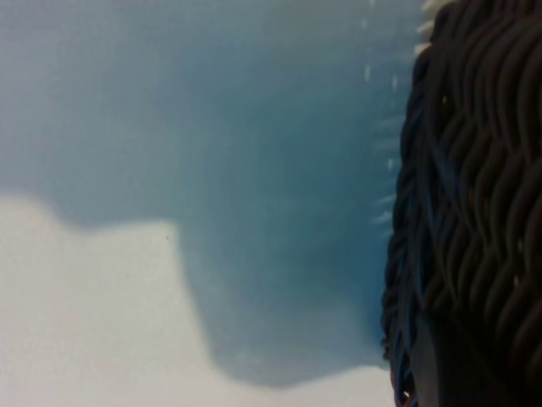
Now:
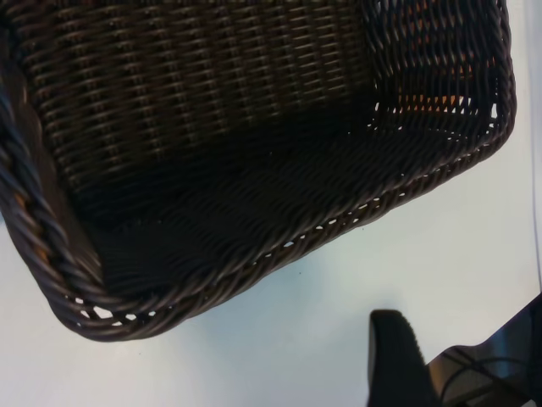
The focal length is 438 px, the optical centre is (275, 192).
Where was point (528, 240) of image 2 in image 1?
out of view
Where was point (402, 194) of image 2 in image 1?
out of view
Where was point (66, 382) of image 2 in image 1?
out of view
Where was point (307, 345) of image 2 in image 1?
out of view
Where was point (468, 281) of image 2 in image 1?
out of view
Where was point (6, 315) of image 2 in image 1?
out of view
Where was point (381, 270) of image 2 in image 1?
out of view
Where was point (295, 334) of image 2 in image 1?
out of view
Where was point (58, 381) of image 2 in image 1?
out of view
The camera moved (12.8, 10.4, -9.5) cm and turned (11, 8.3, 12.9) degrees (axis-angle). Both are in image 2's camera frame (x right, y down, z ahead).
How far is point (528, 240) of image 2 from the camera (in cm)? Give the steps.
Same point in image 1: out of view, so can't triangulate
Depth ≈ 41.8 cm
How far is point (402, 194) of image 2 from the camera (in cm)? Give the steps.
Same point in image 1: out of view, so can't triangulate
Depth ≈ 19.2 cm
